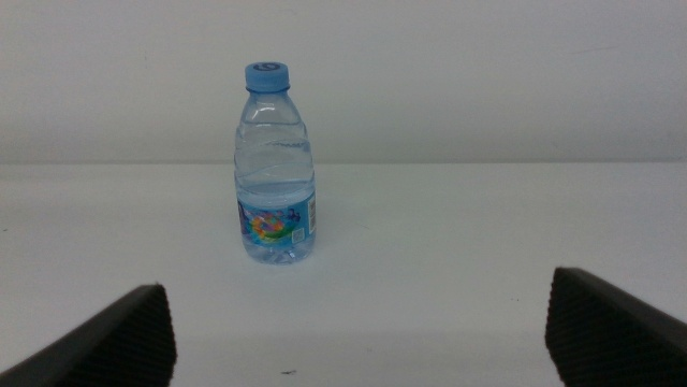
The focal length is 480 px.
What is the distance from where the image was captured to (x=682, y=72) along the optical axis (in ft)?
1.944

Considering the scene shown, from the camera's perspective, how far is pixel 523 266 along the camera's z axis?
43.3 cm

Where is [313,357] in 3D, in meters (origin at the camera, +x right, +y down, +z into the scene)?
(-0.015, 0.112, 0.338)

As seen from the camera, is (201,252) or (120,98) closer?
(201,252)

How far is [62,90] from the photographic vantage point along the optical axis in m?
0.598

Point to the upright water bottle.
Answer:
(275, 167)

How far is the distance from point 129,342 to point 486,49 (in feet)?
1.847

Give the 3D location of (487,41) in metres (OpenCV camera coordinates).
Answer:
(0.179, -0.181, 0.573)

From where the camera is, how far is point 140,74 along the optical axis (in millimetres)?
590

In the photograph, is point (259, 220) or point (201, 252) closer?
point (259, 220)

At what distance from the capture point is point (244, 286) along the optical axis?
1.321ft

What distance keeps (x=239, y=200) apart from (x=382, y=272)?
0.453ft

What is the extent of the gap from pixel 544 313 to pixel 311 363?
0.189 meters

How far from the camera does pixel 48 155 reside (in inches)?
25.16

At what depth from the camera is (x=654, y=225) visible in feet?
1.611

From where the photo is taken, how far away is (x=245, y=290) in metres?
0.399

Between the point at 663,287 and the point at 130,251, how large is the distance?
18.29 inches

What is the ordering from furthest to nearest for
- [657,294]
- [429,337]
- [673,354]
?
[657,294]
[429,337]
[673,354]
